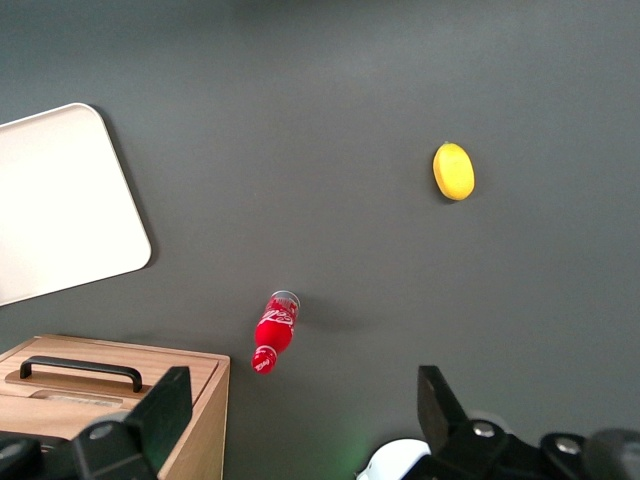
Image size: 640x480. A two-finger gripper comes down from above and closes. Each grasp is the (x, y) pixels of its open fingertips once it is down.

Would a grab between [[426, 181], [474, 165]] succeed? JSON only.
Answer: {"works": true}

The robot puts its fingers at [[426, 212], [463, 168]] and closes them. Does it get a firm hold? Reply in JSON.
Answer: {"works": false, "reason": "finger_hits_object"}

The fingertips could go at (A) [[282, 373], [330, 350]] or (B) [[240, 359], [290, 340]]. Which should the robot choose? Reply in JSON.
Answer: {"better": "B", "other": "misses"}

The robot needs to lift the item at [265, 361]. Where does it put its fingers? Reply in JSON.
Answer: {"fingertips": [[240, 357], [293, 352]]}

